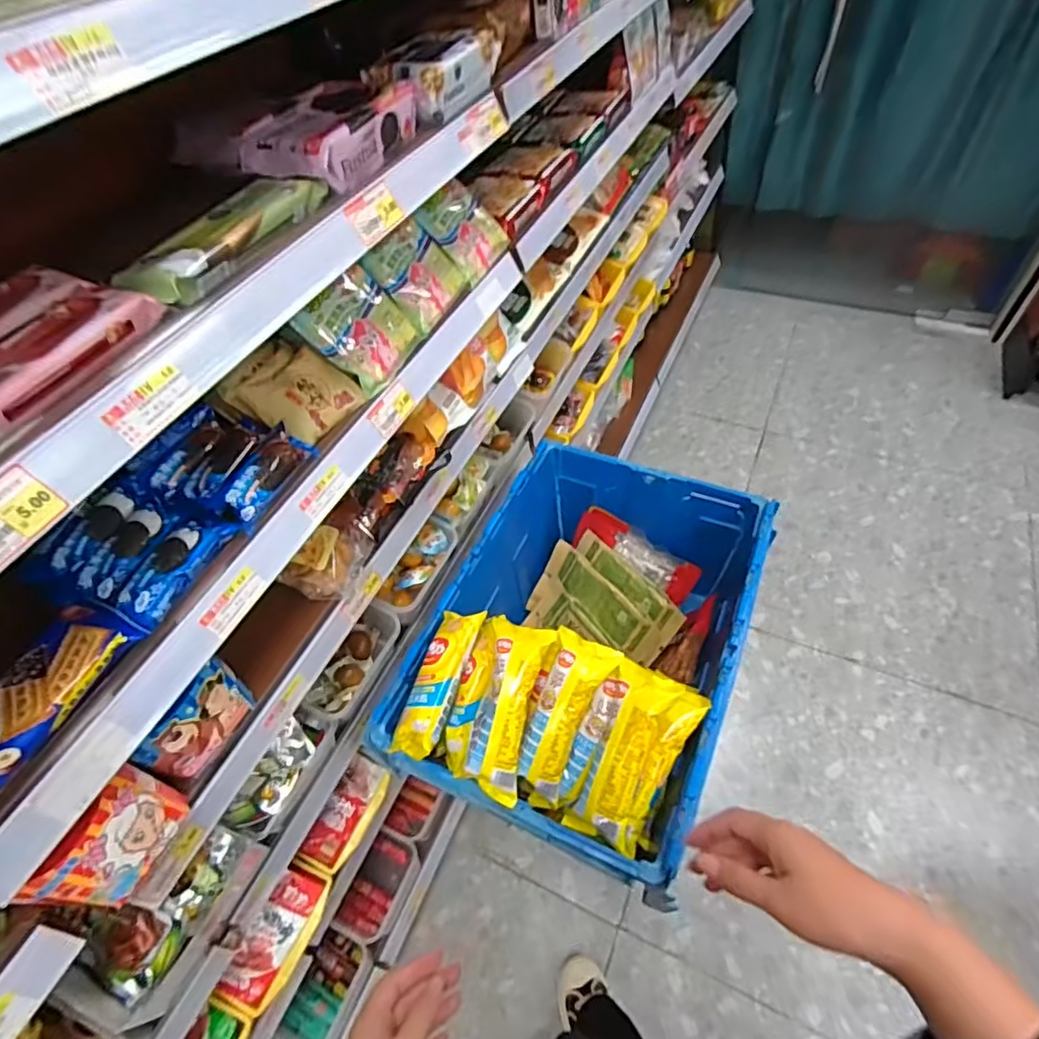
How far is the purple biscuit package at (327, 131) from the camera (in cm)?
56.8
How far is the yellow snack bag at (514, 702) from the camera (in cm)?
72.8
